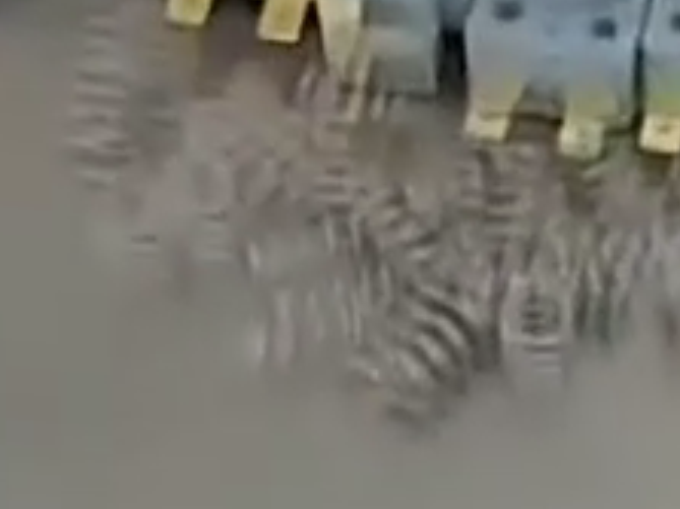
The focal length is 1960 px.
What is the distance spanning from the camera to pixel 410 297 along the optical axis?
28.2cm

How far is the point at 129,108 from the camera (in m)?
0.314

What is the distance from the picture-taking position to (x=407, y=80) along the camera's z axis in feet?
1.009

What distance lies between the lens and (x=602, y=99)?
301mm

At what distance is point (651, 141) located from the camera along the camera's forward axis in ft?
0.971

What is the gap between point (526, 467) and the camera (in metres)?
0.444

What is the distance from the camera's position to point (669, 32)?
0.967 feet

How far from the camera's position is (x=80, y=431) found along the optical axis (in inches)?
15.87
